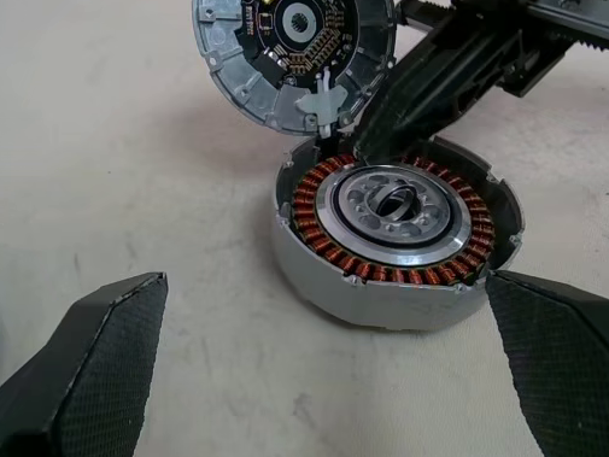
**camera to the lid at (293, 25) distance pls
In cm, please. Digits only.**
18.0

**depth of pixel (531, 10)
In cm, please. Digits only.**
17.5

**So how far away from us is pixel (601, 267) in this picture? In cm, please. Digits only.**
19.5

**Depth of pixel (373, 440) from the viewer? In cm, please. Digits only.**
13.7

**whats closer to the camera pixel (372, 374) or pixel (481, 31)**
pixel (372, 374)

